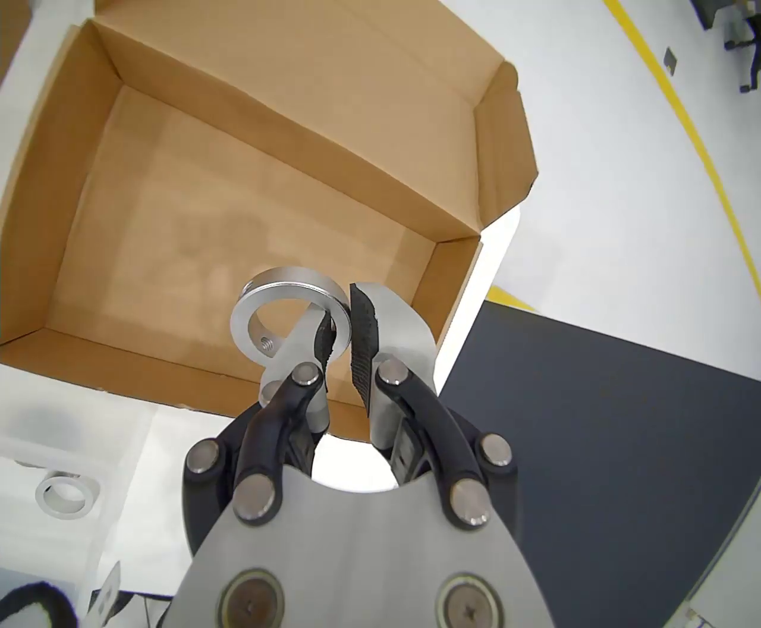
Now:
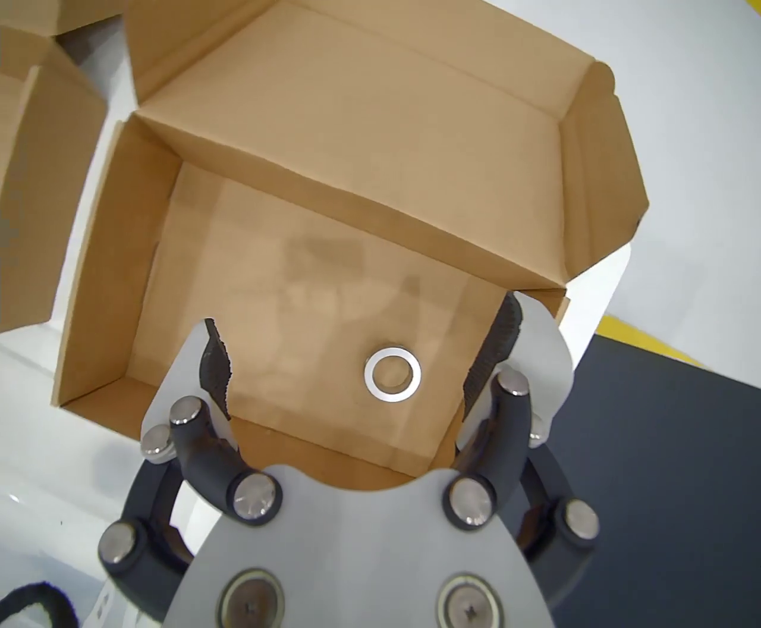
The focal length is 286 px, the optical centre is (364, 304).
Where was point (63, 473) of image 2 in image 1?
out of view
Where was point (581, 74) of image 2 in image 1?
[493, 69]
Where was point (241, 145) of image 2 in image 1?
[210, 73]
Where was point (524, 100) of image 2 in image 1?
[449, 84]
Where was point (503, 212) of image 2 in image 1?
[437, 172]
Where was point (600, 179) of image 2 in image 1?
[505, 154]
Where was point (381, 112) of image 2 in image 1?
[337, 69]
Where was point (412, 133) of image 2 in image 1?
[365, 93]
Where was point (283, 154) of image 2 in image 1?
[253, 89]
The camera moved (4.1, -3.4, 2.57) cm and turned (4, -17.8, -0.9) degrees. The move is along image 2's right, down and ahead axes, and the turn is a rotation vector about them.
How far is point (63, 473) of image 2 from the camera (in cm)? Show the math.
In image 1: out of view, so can't triangulate
Depth ~ 28.1 cm
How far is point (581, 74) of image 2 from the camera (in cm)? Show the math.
In image 1: (493, 69)
Lens distortion: too large to triangulate
Depth ~ 25.3 cm
